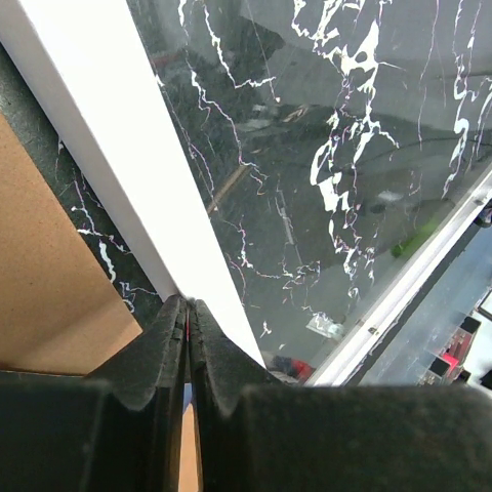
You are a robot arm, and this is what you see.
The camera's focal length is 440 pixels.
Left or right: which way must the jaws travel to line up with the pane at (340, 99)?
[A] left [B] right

B

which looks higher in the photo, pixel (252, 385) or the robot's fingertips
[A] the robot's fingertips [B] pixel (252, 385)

A

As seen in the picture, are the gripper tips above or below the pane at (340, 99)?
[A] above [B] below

B

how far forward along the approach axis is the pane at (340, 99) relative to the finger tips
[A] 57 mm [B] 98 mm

B

